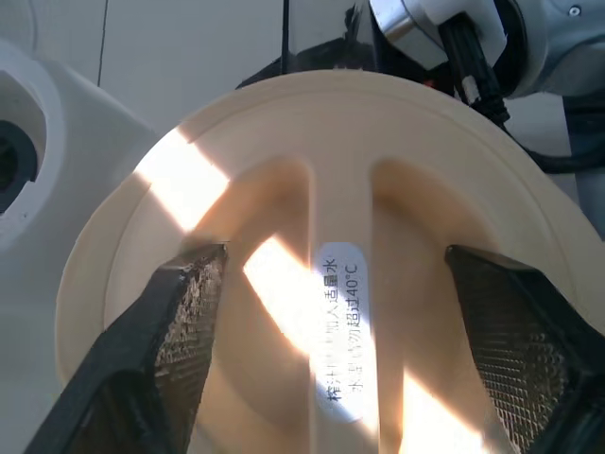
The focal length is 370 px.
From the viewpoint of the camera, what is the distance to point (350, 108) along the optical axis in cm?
10.4

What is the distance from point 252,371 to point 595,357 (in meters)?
0.082

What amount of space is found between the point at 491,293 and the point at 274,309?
0.197 ft

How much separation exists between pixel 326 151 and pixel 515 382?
68 mm

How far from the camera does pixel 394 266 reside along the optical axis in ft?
0.354

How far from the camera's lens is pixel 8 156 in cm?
14.1

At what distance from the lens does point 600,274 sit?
95mm

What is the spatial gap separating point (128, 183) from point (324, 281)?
0.202 feet

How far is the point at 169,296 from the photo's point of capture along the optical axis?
0.071m

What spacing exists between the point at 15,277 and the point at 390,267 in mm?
130

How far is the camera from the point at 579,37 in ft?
0.544

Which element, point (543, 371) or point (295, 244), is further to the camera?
point (295, 244)

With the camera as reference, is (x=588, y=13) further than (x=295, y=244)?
Yes

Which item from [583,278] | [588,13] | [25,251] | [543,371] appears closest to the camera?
[543,371]

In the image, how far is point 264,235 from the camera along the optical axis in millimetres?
115

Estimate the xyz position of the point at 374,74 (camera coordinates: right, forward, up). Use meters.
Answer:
(0.021, 0.105, 0.044)

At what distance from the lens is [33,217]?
0.402 feet

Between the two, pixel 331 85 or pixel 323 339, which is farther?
pixel 331 85

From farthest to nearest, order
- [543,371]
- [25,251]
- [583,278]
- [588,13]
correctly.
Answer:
[588,13], [25,251], [583,278], [543,371]

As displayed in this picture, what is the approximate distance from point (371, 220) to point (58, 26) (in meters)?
0.352

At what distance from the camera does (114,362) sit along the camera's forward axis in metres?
0.059

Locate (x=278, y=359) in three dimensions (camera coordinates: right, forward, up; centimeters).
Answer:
(-0.7, 10.9, -3.8)

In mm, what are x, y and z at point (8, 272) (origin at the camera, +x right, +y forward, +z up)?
(-102, 127, -15)
